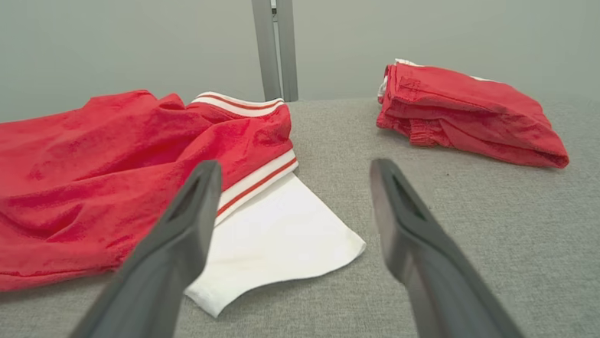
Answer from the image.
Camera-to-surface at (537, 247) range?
26.6 cm
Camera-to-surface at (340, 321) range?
22.8 cm
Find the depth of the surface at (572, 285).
24.2 cm
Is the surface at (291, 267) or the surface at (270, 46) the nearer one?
the surface at (291, 267)
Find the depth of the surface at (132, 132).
30.5 cm
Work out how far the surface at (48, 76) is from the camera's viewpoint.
78.1 cm
